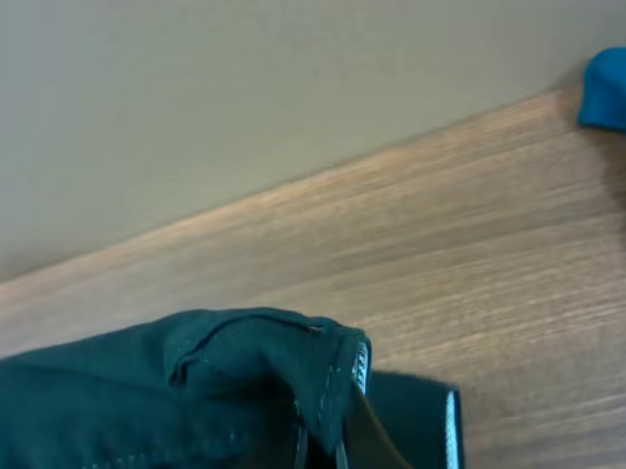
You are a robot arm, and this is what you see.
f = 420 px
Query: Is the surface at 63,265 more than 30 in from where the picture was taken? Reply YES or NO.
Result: NO
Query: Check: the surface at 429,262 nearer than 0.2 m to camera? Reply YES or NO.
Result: NO
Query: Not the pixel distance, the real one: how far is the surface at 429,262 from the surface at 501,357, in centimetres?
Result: 7.1 cm
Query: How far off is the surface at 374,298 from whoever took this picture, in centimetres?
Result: 26.1 cm
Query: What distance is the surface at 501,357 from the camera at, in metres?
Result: 0.214 m
